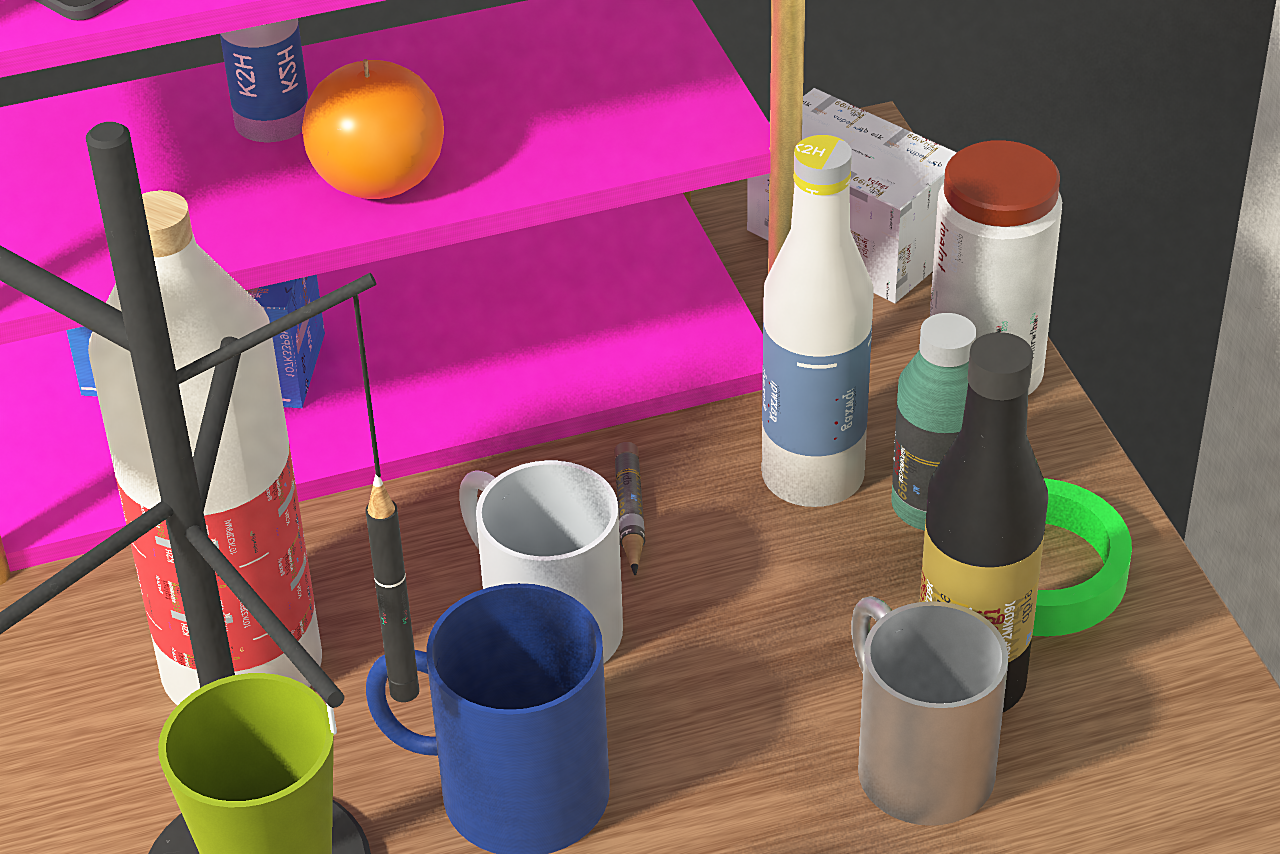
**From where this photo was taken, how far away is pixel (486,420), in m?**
1.53

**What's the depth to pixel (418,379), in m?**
1.56

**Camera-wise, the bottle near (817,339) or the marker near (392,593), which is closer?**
marker

